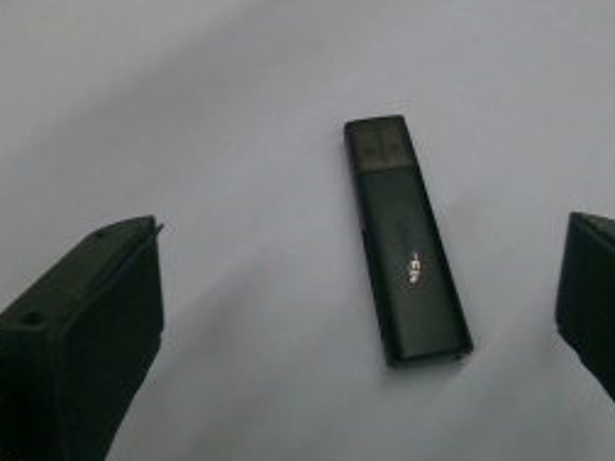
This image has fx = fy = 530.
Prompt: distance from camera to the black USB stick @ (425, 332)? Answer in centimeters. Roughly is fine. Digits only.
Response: 11

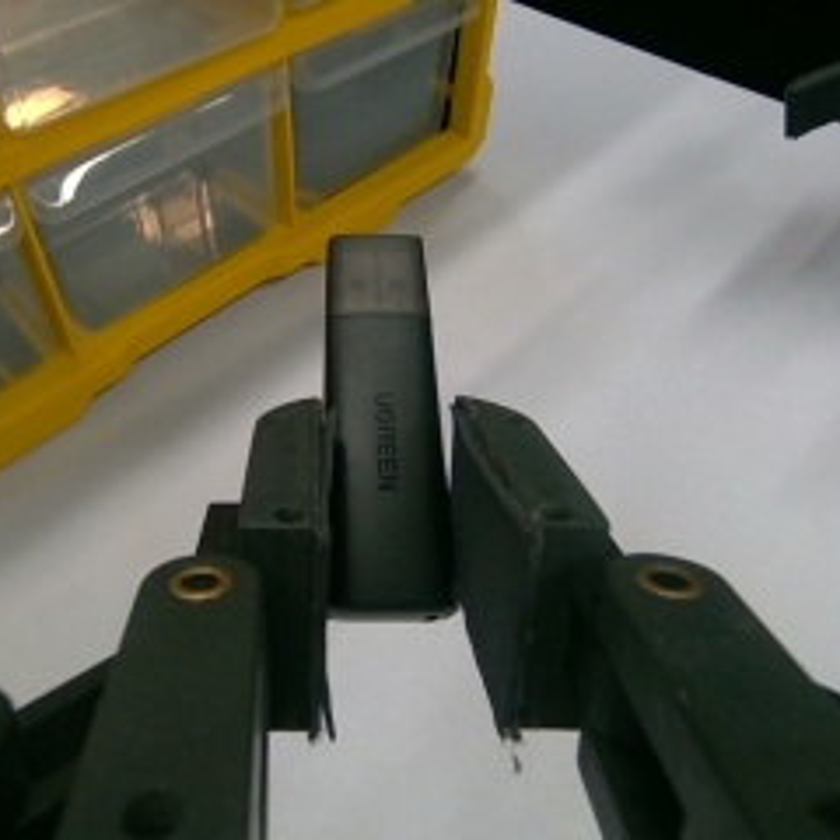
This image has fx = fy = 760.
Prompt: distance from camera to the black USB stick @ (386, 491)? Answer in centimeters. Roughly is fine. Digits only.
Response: 9

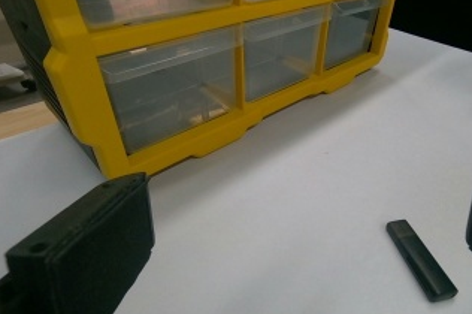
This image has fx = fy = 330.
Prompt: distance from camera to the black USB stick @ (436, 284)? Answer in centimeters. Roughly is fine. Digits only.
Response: 20

